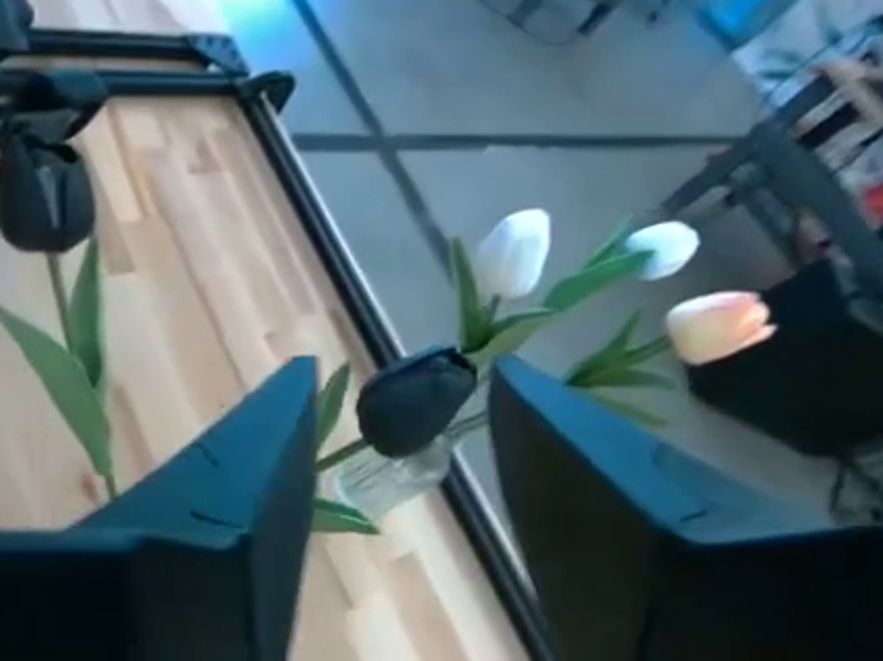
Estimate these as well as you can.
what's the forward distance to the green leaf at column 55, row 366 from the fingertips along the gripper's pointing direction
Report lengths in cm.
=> 15.5 cm
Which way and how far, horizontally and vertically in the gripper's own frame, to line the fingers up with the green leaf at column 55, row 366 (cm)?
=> left by 13.5 cm; down by 8.0 cm
